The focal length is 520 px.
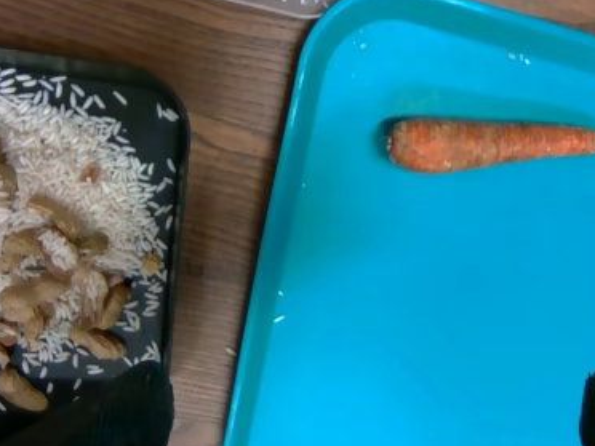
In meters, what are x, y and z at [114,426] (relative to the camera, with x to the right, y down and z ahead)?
(-0.026, 0.030, 0.082)

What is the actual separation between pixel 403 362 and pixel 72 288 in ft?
0.573

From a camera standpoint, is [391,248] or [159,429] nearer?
[159,429]

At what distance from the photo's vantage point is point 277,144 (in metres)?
0.262

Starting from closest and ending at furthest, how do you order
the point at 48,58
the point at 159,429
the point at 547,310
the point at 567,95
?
1. the point at 159,429
2. the point at 48,58
3. the point at 567,95
4. the point at 547,310

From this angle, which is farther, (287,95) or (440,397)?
(440,397)

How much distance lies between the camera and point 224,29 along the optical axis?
24.7 centimetres

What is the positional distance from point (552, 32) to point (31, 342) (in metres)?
0.299

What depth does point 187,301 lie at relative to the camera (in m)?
0.280

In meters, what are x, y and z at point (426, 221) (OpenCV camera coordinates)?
(0.070, -0.001, 0.275)

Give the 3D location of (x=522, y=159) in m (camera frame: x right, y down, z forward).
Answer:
(0.116, -0.033, 0.255)

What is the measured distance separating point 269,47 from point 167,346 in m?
0.157

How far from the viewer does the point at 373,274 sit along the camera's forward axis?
0.280 meters

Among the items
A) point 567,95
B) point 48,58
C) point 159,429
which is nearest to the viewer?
point 159,429

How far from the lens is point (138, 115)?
250 millimetres

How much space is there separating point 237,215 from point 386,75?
10.2 centimetres

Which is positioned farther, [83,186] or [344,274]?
[344,274]

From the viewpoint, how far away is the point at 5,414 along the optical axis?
285 mm

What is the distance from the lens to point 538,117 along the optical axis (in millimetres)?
264

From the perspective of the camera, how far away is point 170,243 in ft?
0.870

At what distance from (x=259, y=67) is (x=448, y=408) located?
0.221 m

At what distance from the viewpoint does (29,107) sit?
9.63 inches
